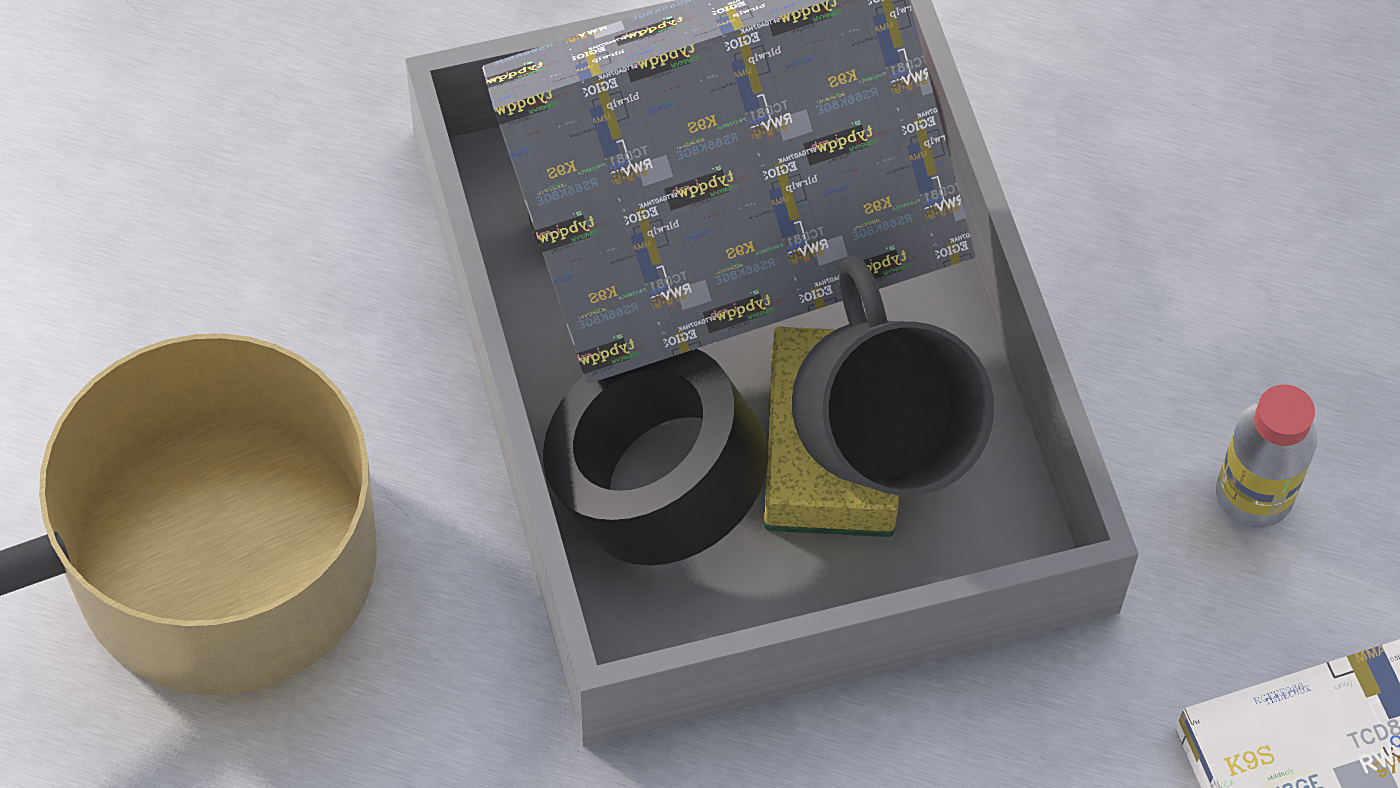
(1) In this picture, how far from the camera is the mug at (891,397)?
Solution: From where the picture was taken, the mug at (891,397) is about 5.6 ft away.
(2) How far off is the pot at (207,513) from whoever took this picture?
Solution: Measured from the camera, the pot at (207,513) is 5.7 ft away.
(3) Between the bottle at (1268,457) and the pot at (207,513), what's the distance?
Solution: Measured point to point, the bottle at (1268,457) and the pot at (207,513) are 1.9 ft apart.
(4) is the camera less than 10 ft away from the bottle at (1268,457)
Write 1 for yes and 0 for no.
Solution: 1
